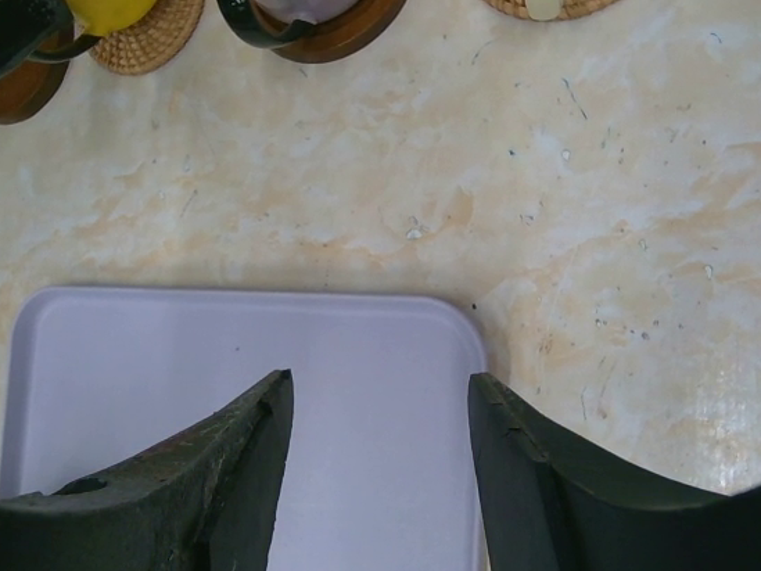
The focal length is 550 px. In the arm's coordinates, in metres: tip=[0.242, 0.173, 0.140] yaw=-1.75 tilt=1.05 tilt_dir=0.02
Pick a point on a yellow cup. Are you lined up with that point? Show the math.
Yellow cup: pixel (107, 3)
Going straight down, the gripper lands at: (469, 388)
Offset right in the image ≈ -0.184 m
Offset up in the image ≈ 0.209 m
Image right, in the arm's axes = (cos(yaw), sin(yaw)) = (cos(-1.75), sin(-1.75)) = (-0.178, -0.984)
Image up, in the arm's axes = (-sin(yaw), cos(yaw)) = (0.984, -0.178)
Move = offset right × image right + offset up × image up = -0.184 × (-0.178, -0.984) + 0.209 × (0.984, -0.178) = (0.238, 0.144) m
Goal = tip + move = (0.242, 0.173) + (0.238, 0.144) = (0.480, 0.317) m
Length of the move = √(0.238² + 0.144²) = 0.278 m
Lined up (within 0.02 m)? 0.278 ≥ 0.02, so no
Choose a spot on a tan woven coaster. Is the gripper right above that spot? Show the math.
Tan woven coaster: pixel (137, 50)
Going straight down, the gripper lands at: (469, 388)
Offset right in the image ≈ -0.205 m
Offset up in the image ≈ 0.213 m
Image right, in the arm's axes = (cos(yaw), sin(yaw)) = (cos(-1.75), sin(-1.75)) = (-0.178, -0.984)
Image up, in the arm's axes = (-sin(yaw), cos(yaw)) = (0.984, -0.178)
Move = offset right × image right + offset up × image up = -0.205 × (-0.178, -0.984) + 0.213 × (0.984, -0.178) = (0.246, 0.164) m
Goal = tip + move = (0.242, 0.173) + (0.246, 0.164) = (0.488, 0.337) m
Length of the move = √(0.246² + 0.164²) = 0.296 m
Lined up (within 0.02 m)? 0.296 ≥ 0.02, so no
